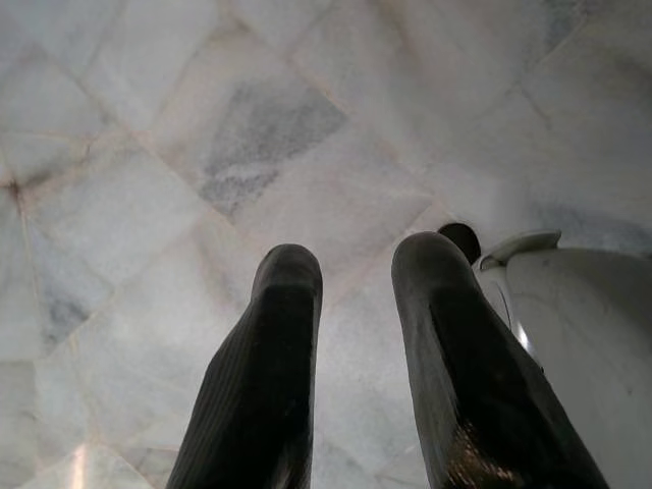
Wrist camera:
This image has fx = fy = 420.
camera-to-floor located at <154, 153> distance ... 69.9 centimetres.
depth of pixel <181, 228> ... 70.3 centimetres.
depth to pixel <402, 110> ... 62.8 centimetres.
